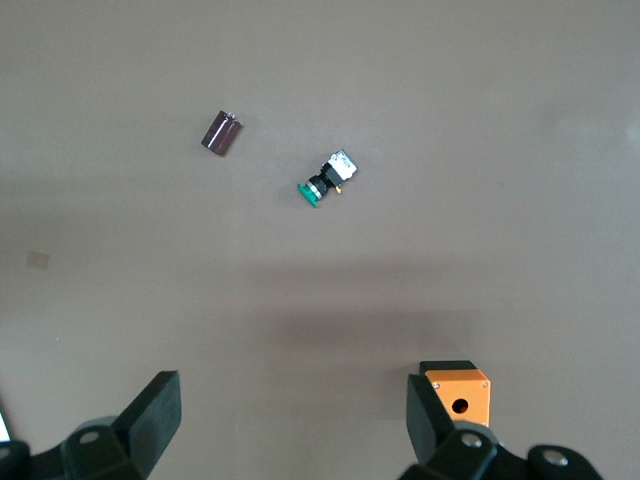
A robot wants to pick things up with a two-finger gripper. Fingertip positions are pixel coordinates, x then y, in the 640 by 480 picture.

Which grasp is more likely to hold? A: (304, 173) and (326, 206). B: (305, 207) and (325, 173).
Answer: A

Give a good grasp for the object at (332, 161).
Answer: [[314, 163], [343, 198]]

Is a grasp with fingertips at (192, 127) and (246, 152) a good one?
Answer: Yes

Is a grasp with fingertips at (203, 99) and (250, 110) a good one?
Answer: No

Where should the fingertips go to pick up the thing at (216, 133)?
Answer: [[206, 124], [239, 145]]

